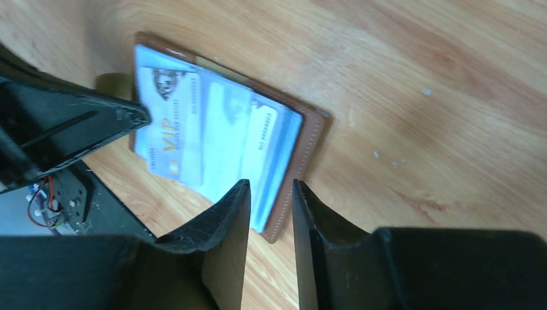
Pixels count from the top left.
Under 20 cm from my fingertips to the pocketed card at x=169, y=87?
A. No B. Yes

B.

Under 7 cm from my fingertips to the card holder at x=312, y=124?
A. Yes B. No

A.

